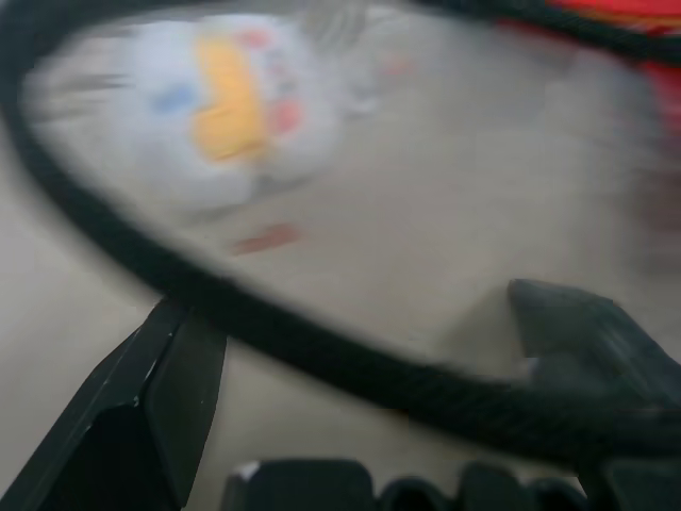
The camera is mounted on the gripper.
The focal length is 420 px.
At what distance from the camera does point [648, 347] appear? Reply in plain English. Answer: Point [648, 347] sits about 65 mm away.
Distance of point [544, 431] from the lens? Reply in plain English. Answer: Maybe 73 mm.
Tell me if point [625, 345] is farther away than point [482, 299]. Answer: No.
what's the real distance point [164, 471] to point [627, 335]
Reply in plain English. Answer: They're about 76 mm apart.
